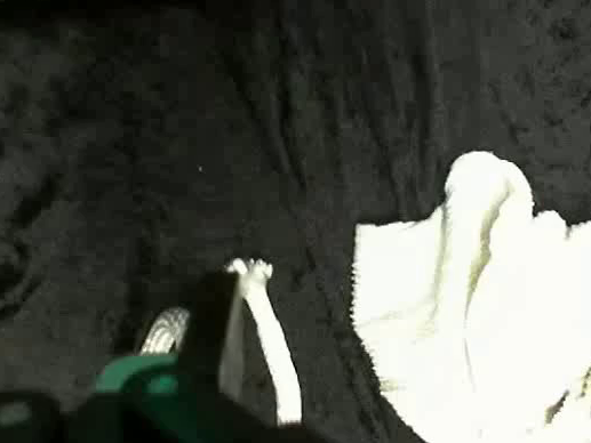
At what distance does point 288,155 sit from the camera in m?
0.454

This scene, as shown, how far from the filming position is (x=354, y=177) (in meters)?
0.468

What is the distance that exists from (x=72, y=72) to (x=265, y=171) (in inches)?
4.42

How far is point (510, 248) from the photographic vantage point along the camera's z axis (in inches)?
18.68

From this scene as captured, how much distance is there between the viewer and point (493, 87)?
0.480 meters

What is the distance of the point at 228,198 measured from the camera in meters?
0.451

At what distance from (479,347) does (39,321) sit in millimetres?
241

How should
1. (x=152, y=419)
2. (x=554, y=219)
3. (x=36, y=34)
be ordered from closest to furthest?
(x=152, y=419) → (x=36, y=34) → (x=554, y=219)

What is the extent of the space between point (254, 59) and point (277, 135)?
0.139 feet

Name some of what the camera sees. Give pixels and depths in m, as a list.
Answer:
- white towel (548, 343): 0.484 m

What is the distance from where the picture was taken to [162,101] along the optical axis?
42.8cm

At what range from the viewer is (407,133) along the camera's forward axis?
0.471 metres

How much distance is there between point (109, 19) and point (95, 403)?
32.4 cm

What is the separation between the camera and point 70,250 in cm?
43.5

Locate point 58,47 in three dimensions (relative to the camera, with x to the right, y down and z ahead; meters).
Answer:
(-0.116, -0.086, 0.409)

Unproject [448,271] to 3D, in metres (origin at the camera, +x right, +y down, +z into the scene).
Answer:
(0.087, 0.028, 0.475)

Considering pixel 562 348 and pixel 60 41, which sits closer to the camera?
pixel 60 41

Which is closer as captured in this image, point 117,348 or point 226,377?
point 226,377
